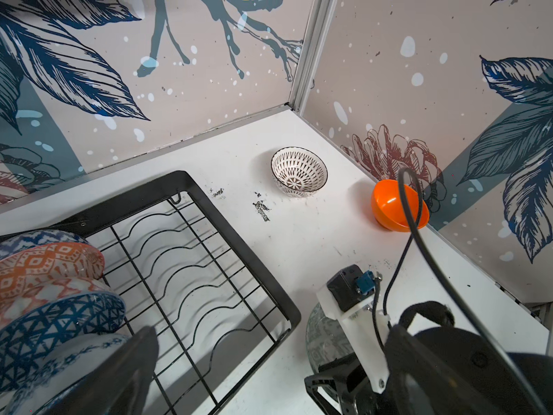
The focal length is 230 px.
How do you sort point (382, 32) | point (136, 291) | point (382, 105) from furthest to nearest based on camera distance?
point (382, 105) → point (382, 32) → point (136, 291)

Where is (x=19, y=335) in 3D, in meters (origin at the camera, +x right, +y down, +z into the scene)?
(-0.226, 0.105, 0.200)

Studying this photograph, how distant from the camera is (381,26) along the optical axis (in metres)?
0.48

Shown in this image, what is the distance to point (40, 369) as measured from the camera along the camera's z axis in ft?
0.61

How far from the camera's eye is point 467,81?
16.74 inches

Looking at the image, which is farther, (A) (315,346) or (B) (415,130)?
(B) (415,130)

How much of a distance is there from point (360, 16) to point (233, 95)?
0.33 meters

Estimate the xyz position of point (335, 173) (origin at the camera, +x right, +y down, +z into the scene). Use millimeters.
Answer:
(141, -76, 561)

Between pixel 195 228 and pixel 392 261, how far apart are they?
1.200 ft

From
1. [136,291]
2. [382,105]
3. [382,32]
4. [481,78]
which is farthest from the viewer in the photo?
[382,105]

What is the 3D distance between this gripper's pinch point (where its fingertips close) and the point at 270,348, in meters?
0.25

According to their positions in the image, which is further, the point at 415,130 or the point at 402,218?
the point at 415,130

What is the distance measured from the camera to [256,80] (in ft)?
1.93

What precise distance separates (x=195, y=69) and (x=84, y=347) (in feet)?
1.52

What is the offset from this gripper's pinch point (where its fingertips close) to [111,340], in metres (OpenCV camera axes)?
(-0.151, 0.067, 0.120)

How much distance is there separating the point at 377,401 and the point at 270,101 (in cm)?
65.2

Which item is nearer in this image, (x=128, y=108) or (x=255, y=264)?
(x=255, y=264)

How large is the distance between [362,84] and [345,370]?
565 millimetres

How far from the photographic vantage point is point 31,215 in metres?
0.36

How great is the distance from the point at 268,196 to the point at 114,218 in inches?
10.53

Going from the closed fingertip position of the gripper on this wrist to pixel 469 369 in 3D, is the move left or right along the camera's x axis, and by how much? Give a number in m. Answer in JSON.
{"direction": "right", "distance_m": 0.097}

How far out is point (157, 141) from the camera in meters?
0.51

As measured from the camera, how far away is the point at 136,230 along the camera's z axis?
356 mm

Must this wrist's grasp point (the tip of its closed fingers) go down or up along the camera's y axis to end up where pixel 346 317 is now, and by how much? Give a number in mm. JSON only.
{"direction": "down", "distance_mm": 45}

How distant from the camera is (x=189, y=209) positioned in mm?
397

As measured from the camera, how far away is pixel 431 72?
0.46m

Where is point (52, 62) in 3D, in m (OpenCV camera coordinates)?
(-0.322, -0.194, 0.319)
